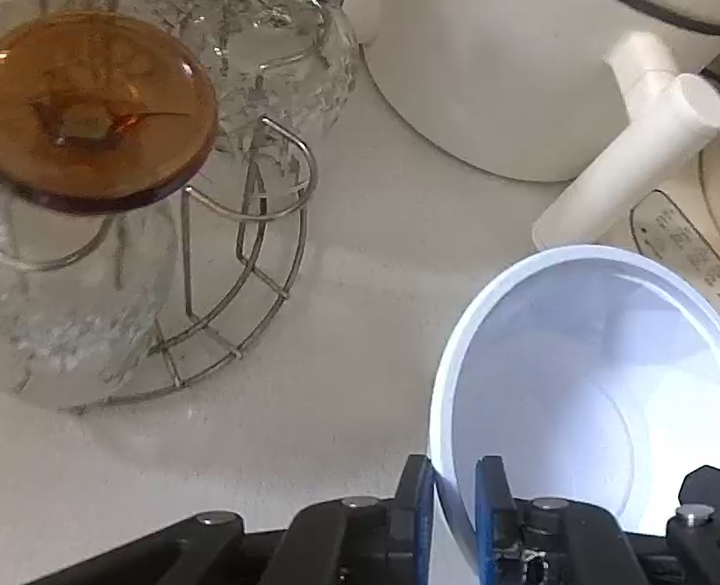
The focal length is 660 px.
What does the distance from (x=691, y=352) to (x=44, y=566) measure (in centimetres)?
23.5

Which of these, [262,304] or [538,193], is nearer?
[262,304]

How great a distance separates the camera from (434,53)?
0.28 meters

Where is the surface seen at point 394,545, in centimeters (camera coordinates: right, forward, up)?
(0.5, 10.0, -4.0)

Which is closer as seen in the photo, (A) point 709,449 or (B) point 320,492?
(A) point 709,449

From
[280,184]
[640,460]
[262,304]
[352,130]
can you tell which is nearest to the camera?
[640,460]

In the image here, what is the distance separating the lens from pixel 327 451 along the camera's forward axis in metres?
0.25

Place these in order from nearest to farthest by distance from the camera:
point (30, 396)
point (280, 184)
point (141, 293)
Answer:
1. point (141, 293)
2. point (30, 396)
3. point (280, 184)

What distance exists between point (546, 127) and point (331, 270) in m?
0.12

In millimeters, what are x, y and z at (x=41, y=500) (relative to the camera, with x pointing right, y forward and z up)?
(-118, 210, -73)

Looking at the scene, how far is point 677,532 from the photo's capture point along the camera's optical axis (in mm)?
88

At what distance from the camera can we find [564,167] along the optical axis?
309 mm

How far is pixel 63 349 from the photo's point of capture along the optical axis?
0.17m

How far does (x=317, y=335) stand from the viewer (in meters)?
0.27

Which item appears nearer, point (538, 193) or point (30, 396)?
point (30, 396)

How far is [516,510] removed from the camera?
11.1 centimetres

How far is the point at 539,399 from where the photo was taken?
0.646 feet

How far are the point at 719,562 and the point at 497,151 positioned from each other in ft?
0.84

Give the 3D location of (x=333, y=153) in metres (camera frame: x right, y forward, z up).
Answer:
(-0.013, 0.308, 0.066)

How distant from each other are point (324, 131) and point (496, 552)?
0.24 m

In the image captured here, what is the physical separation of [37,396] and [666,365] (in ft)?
0.74

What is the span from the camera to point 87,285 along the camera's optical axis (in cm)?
16.6
